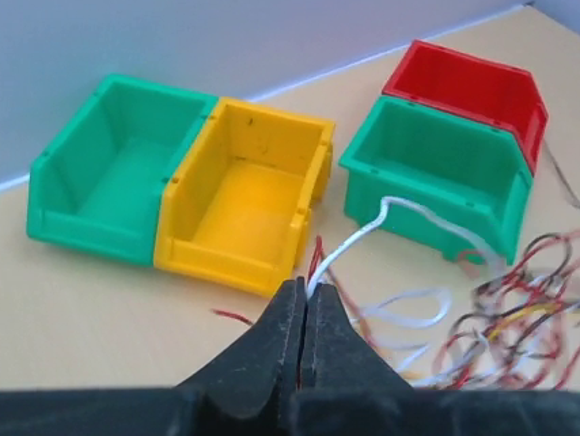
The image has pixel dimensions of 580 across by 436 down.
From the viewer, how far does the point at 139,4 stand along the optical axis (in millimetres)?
525

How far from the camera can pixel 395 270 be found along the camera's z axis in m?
0.502

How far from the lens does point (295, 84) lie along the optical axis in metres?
0.694

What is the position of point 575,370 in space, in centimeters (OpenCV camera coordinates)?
(24.5, 13.1, 43.2)

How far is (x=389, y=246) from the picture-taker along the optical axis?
52.1 cm

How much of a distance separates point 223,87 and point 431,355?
0.394 meters

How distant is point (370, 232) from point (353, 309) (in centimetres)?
9.1

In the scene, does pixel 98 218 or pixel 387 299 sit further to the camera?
pixel 98 218

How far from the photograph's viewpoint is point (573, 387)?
16.64 inches

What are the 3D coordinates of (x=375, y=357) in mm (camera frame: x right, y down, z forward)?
(15, 24, 88)

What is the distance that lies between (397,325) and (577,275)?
0.196 m

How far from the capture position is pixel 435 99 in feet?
2.138

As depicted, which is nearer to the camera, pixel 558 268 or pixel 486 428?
pixel 486 428

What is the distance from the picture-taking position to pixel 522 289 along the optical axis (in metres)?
0.486

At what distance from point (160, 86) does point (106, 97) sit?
2.12 inches

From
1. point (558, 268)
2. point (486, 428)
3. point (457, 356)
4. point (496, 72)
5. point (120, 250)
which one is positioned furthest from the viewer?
point (496, 72)

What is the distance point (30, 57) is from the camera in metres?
0.505
